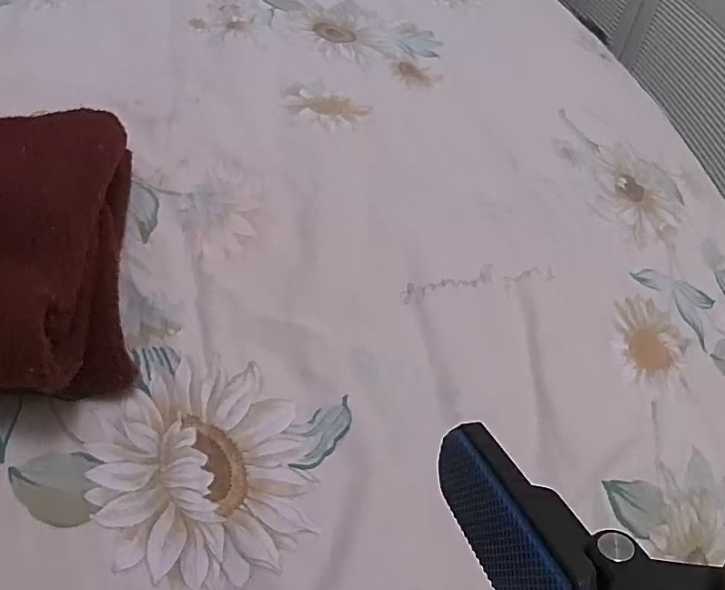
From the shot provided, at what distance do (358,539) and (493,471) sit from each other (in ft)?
0.723

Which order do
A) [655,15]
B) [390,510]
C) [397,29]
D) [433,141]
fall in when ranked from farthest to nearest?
[655,15] > [397,29] > [433,141] > [390,510]

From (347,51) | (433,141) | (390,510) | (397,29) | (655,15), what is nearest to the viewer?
(390,510)

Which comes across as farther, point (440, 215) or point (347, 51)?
point (347, 51)

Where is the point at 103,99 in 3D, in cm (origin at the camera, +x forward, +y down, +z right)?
(45.5, -18.1, -23.2)

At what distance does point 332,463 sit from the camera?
315 millimetres

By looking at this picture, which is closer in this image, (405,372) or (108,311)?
(108,311)

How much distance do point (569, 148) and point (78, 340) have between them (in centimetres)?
50.3

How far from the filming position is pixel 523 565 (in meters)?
0.082

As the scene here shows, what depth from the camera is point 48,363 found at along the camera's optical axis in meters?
0.244

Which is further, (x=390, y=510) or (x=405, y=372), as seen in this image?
(x=405, y=372)

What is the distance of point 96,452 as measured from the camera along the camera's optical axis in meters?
0.285

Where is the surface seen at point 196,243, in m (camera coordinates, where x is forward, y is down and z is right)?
(0.385, -0.036, -0.117)

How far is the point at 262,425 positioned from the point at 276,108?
0.298 metres

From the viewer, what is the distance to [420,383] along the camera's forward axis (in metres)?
0.359

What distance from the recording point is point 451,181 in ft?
1.567

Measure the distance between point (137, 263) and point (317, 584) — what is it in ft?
0.793

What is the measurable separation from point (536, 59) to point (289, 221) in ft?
1.522

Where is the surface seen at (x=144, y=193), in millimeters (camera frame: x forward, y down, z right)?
(401, -78, -165)

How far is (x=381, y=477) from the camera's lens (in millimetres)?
316

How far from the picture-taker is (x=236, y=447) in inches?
12.16

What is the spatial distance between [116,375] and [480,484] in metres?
0.264

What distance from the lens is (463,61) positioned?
61.8 cm
